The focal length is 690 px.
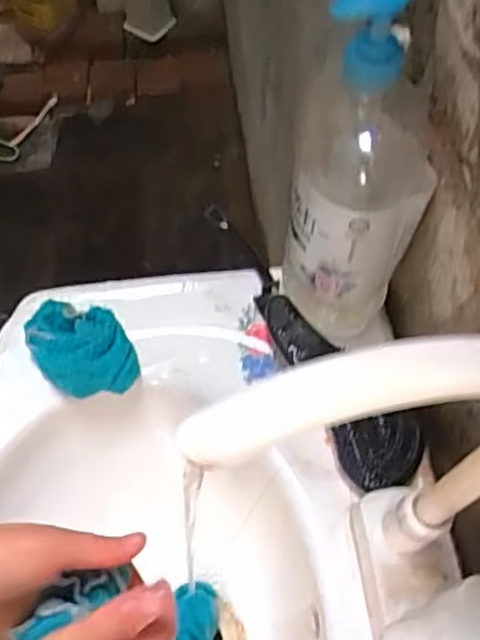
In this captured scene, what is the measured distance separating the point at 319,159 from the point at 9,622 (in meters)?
0.361

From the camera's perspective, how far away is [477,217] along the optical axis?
452 mm

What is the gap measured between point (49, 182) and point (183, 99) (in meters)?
0.413

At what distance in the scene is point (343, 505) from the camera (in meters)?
0.521

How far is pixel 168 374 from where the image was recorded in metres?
0.585

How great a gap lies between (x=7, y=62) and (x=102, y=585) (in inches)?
69.77

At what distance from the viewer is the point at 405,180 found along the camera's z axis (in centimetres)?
48.1

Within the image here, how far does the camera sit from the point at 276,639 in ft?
1.829

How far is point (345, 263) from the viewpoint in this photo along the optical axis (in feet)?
1.755

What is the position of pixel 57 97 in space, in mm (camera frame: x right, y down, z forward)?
(-483, -578, 1818)

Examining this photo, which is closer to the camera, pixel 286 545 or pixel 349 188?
pixel 349 188

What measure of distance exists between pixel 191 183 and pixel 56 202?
0.335m

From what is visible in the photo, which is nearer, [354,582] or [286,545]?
[354,582]

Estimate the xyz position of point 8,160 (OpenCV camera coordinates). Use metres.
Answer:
(-0.588, -0.399, 1.731)

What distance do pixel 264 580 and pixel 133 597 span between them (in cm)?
25.3

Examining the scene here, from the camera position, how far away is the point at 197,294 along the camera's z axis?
623 mm

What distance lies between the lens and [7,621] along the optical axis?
0.357 meters

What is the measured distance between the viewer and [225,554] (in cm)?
59.6

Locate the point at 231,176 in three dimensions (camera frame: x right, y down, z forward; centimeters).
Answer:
(-2.7, -33.3, 166.2)

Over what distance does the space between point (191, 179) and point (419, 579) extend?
130.1 centimetres
